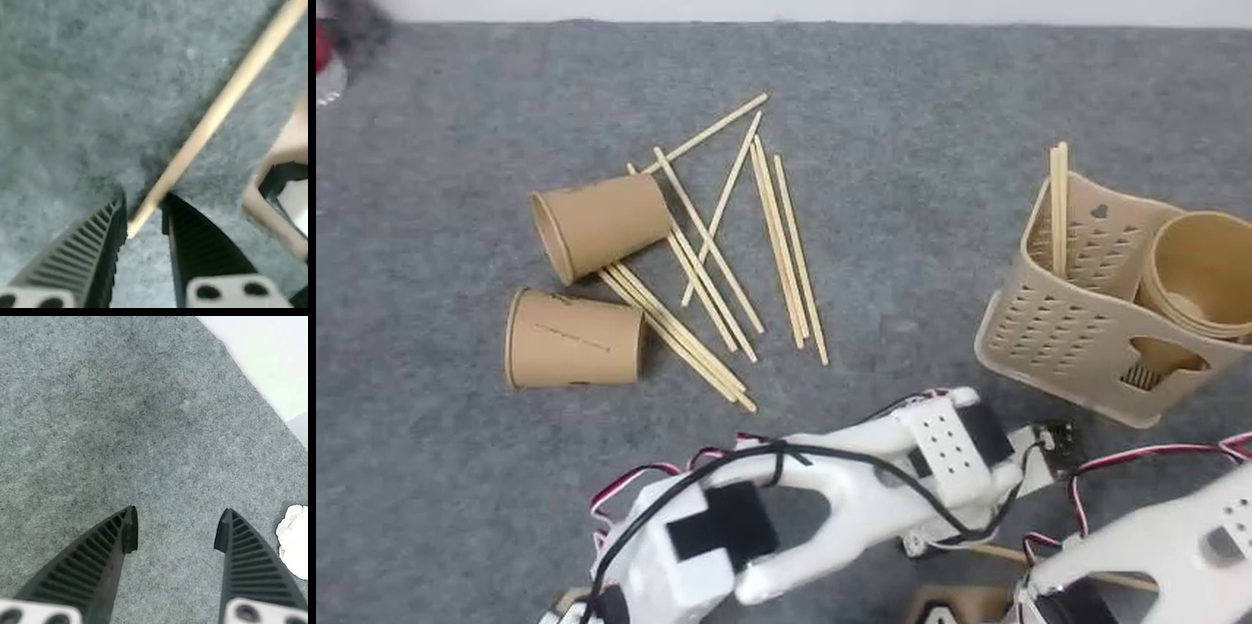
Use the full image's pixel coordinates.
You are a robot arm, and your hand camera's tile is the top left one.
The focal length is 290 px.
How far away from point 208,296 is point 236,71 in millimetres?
72

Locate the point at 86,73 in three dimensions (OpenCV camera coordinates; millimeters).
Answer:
(-23, -27, 98)

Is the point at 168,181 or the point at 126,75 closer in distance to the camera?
the point at 126,75

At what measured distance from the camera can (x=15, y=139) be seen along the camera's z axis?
0.11 meters

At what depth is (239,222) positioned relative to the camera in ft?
0.47

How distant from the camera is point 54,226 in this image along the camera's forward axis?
136 mm

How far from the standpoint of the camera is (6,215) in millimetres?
130

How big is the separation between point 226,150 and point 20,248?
109mm

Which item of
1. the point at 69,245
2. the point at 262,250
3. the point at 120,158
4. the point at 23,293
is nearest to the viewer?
the point at 23,293

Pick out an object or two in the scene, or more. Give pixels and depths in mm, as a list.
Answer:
- pale wooden chopstick [221, 106]: 107 mm

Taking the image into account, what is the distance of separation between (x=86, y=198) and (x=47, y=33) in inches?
2.69

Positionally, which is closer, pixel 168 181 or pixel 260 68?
pixel 260 68

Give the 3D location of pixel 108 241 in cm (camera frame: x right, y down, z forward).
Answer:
(-1.6, 3.0, 9.9)

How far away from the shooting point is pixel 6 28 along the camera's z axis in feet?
0.29

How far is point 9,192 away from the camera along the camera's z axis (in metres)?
0.12

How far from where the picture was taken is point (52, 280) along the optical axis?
80 millimetres

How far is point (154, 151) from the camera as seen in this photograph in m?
0.12

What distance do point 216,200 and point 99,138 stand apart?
0.06 meters
